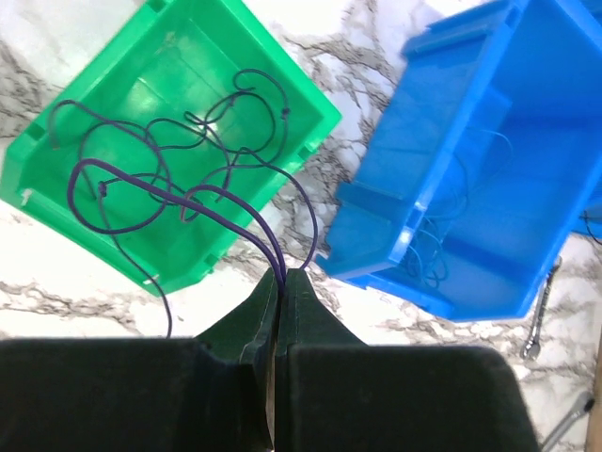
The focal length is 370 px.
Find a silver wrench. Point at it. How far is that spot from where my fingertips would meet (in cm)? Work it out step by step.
Where the fingertips would meet: at (287, 277), depth ≈ 14.9 cm
Silver wrench: at (531, 347), depth ≈ 48.9 cm
Ahead = object depth − fingertip depth = 48.9 − 14.9 = 34.0 cm
Right of the fingertips ≈ 31.3 cm
Down from the fingertips ≈ 13.9 cm
Total distance = √(ahead² + right² + down²) = √(34.0² + 31.3² + 13.9²) = 48.3 cm
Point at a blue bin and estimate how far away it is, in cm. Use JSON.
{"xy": [480, 173], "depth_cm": 37.5}
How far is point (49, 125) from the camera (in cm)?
18.4
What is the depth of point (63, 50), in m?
0.240
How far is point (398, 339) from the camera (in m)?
0.406
